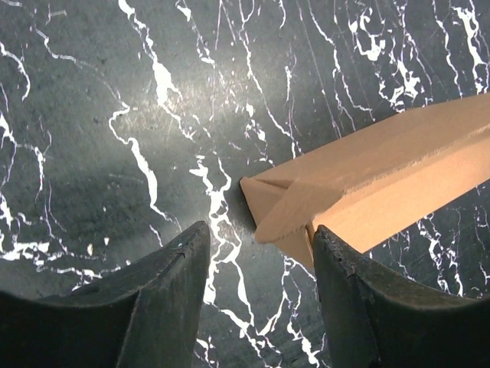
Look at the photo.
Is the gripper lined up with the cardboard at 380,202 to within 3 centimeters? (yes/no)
No.
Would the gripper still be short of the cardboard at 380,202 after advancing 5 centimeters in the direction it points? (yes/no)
No.
